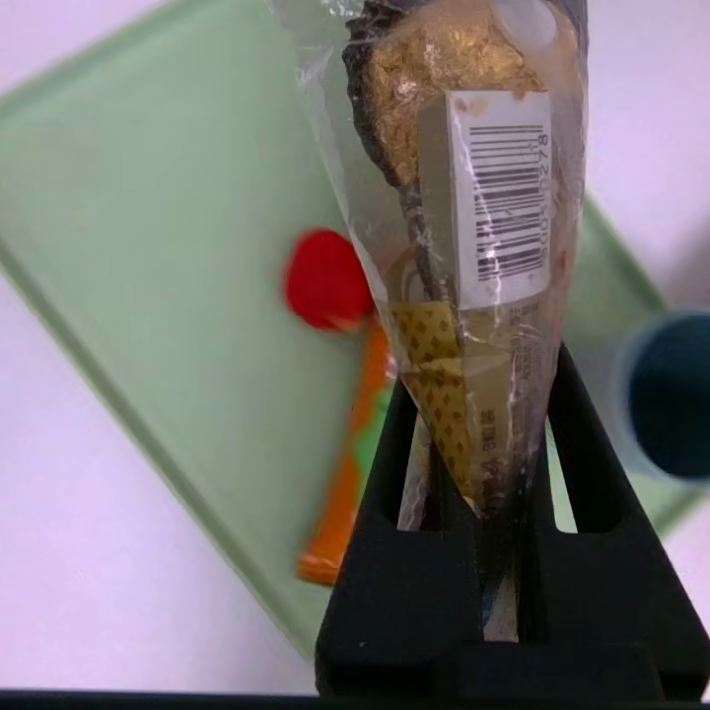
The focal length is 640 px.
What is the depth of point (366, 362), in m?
0.304
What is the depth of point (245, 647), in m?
0.314
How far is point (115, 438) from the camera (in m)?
0.310
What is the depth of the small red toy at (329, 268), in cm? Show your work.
Physical size ≈ 5.0 cm
Endpoints: (329, 230), (329, 329)
Apparent size = 329 - 230 = 99 px
Distance = focal length × physical size / apparent size = 640 × 5.0 / 99 = 32.3 cm
